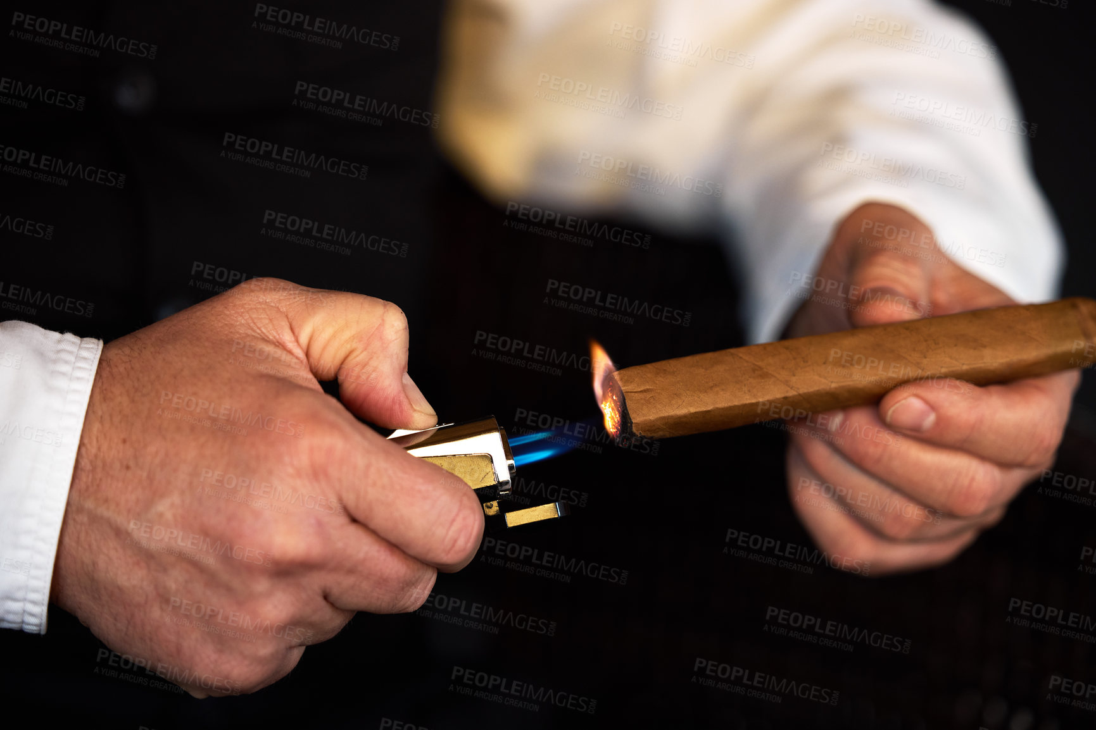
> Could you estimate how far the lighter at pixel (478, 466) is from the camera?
roughly 284 millimeters
